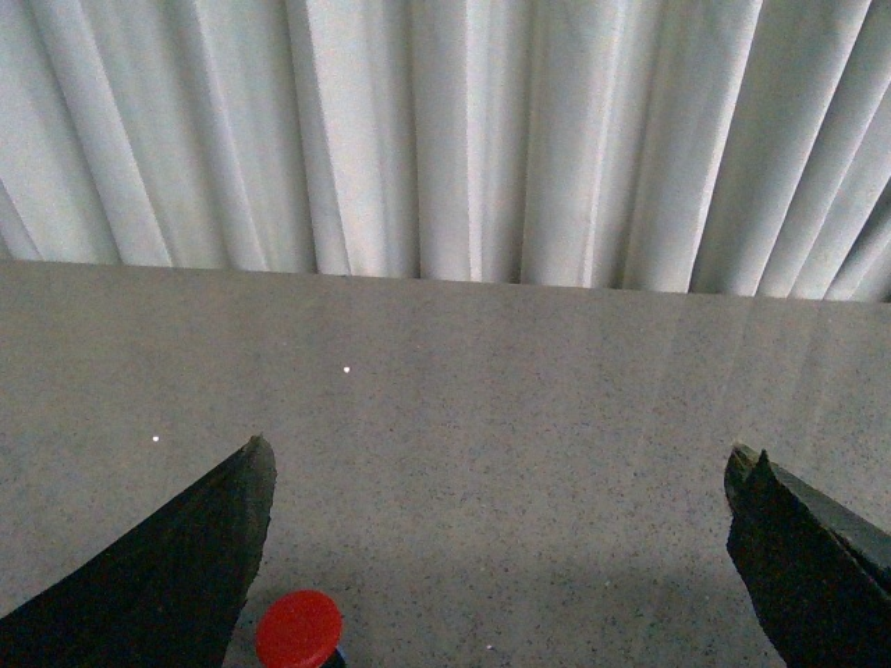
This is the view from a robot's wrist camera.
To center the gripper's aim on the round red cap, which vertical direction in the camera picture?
down
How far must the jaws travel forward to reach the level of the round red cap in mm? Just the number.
72
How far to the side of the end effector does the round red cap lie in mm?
left 74
